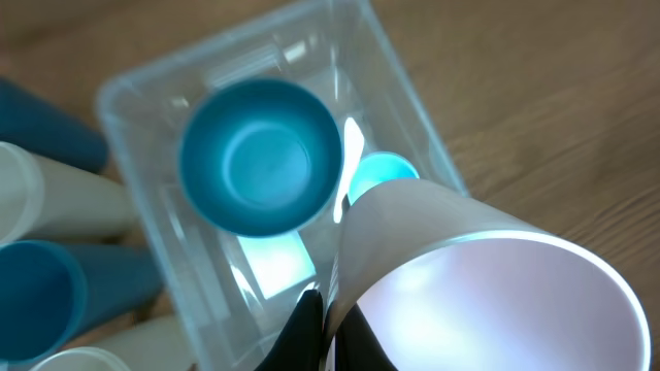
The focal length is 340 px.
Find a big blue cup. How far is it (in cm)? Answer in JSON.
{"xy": [86, 288], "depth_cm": 25.7}
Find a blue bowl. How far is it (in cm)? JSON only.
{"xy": [262, 159], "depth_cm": 40.4}
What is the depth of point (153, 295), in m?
0.396
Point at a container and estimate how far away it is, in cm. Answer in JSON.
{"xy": [317, 45], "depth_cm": 38.2}
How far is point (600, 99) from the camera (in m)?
0.458
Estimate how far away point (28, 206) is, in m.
0.262
